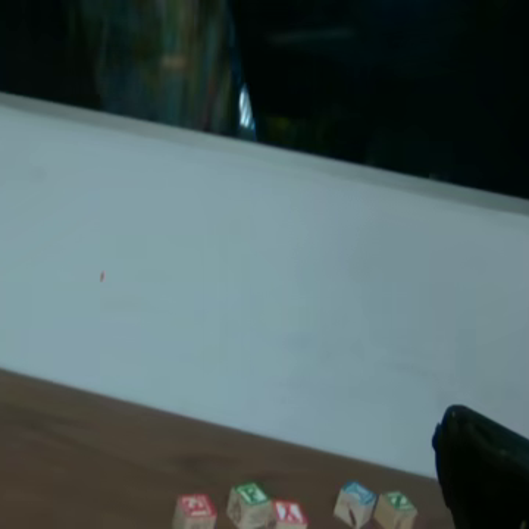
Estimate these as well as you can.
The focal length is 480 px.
Q: What's the left-right and up-down distance between where the gripper is pointing and the cube at <199, 507>?
A: Right by 0 cm, then down by 33 cm.
